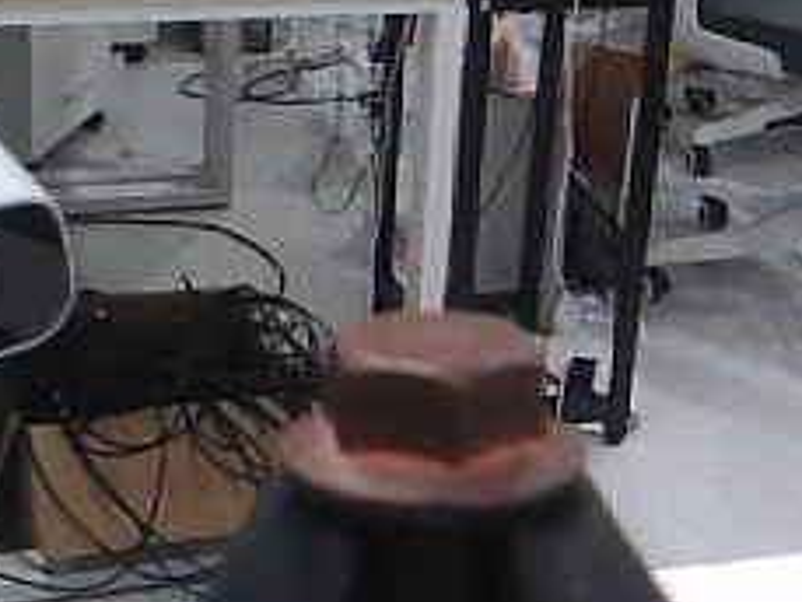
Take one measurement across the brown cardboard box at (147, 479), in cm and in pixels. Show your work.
Actual size ≈ 21.0 cm
Edges: (31, 499), (225, 467)
Apparent size = √((225 - 31)² + (499 - 467)²) = 197 px
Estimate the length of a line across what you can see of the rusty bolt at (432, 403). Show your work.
Actual size ≈ 1.2 cm
Edges: (432, 316), (432, 505)
Apparent size = 505 - 316 = 189 px
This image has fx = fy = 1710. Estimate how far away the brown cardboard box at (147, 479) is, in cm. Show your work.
Depth = focal length × actual size / apparent size = 1710 × 21.0 / 197 = 182.3 cm
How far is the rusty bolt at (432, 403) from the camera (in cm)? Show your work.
Depth = focal length × actual size / apparent size = 1710 × 1.2 / 189 = 10.9 cm
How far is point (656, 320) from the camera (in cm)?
266.0
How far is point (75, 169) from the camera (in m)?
2.99
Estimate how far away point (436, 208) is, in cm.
191.6
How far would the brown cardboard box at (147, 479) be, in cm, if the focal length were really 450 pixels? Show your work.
Depth = focal length × actual size / apparent size = 450 × 21.0 / 197 = 48.0 cm
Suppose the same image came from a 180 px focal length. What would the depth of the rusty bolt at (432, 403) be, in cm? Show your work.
Depth = focal length × actual size / apparent size = 180 × 1.2 / 189 = 1.1 cm
